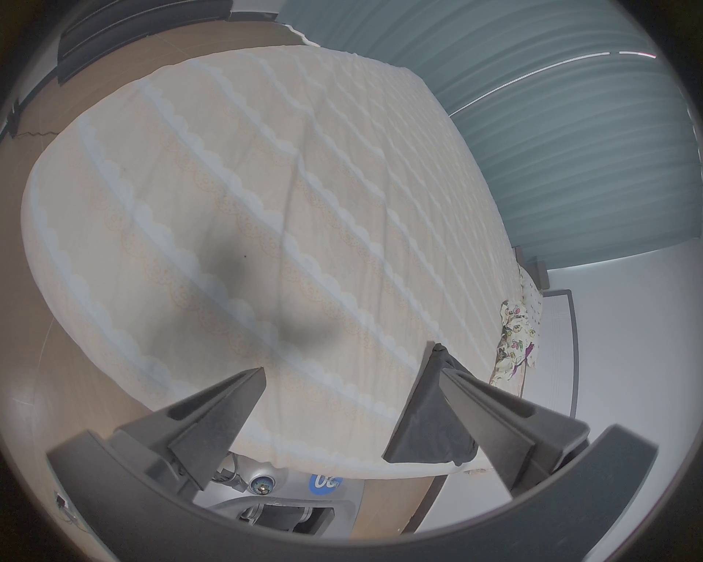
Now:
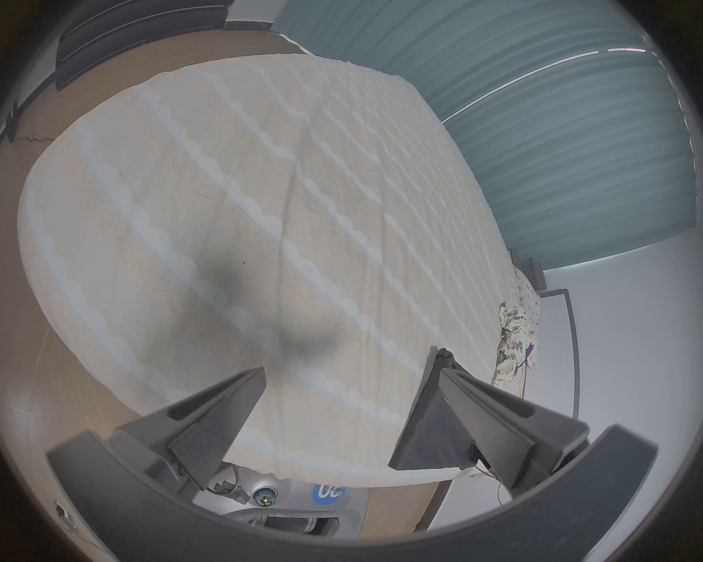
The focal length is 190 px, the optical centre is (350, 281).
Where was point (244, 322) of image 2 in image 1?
[245, 315]
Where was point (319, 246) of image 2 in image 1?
[320, 241]
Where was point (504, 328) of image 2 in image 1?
[505, 326]
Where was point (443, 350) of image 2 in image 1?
[438, 345]
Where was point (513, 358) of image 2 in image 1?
[513, 356]
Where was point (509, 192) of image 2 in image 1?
[515, 189]
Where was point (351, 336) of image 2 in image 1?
[350, 330]
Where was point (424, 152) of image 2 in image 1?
[430, 146]
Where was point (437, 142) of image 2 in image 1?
[443, 137]
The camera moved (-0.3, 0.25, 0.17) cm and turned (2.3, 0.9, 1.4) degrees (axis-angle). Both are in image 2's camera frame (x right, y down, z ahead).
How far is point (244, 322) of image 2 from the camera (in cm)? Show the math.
Match in image 1: (245, 315)
Lens distortion: too large to triangulate
Depth ≈ 13.2 cm
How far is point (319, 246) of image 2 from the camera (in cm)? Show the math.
Match in image 1: (320, 241)
Lens distortion: small
Without the rotation = (320, 241) rotated by (-2.3, -0.9, -1.4) degrees = (316, 250)
Shift in y = 250 - 246 = 4 px, too small to triangulate
Depth ≈ 18.7 cm
